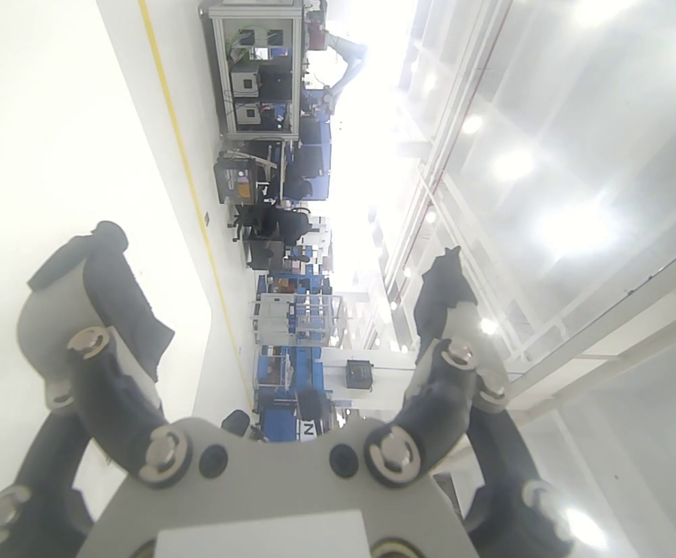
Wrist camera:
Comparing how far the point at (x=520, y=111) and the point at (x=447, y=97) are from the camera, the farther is the point at (x=447, y=97).
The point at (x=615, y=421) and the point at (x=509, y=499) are 18.4 ft apart.
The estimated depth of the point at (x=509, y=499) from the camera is 0.3 ft.
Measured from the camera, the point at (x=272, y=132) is 9.7 ft away.
